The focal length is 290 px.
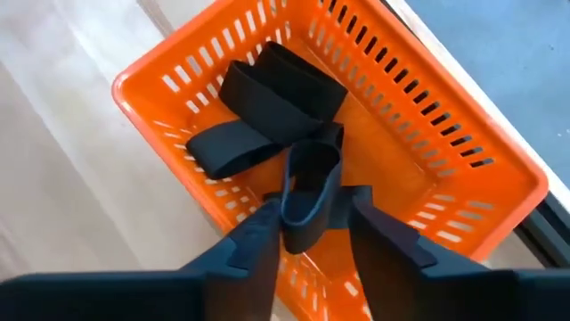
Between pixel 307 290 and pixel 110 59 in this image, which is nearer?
pixel 307 290

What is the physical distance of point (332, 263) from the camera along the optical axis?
0.537ft

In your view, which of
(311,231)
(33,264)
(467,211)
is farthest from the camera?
(33,264)

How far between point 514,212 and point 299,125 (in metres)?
0.097

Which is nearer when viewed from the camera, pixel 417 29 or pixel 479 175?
pixel 479 175

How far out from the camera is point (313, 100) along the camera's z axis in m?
0.151

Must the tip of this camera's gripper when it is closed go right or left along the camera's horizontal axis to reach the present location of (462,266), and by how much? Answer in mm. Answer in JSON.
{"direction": "right", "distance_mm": 25}

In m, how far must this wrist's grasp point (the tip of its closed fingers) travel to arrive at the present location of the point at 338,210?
0.028

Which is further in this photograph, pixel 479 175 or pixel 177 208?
pixel 177 208

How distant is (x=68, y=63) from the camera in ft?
0.581

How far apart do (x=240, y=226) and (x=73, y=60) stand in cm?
17.6

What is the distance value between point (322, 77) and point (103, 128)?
0.134m

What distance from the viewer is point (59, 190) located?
6.58 inches

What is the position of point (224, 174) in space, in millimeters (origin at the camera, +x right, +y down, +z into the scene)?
(-31, 7, 135)

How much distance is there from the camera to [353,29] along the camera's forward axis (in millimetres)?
143

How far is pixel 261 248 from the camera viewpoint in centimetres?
6.6

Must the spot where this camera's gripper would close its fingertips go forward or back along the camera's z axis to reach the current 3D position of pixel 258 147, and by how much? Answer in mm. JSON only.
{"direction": "forward", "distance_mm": 28}

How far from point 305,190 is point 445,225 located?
0.232 ft

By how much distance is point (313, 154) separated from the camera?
0.141 m

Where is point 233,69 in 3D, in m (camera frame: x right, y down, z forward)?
(-0.029, -0.046, 0.145)

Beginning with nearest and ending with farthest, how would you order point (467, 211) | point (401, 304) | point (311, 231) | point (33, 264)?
point (401, 304) → point (311, 231) → point (467, 211) → point (33, 264)

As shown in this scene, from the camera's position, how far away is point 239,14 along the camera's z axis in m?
0.133

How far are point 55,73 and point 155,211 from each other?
107 millimetres

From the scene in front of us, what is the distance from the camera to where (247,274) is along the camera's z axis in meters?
0.055

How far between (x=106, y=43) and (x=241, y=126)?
0.115 m

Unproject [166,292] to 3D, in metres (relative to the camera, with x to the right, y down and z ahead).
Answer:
(-0.015, 0.016, 0.034)

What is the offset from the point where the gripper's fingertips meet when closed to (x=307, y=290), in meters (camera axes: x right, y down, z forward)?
(-0.003, 0.040, 0.020)
